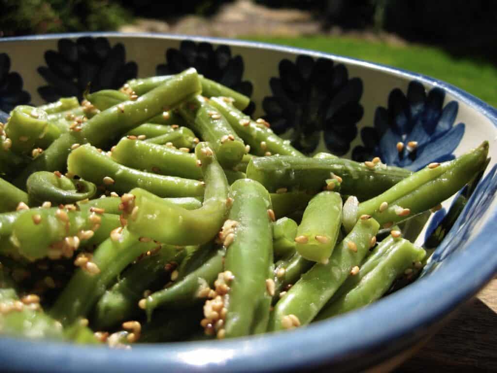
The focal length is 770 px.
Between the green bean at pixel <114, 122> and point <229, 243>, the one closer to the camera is point <229, 243>.
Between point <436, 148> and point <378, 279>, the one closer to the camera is point <378, 279>.
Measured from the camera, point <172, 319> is 0.189 metres away.
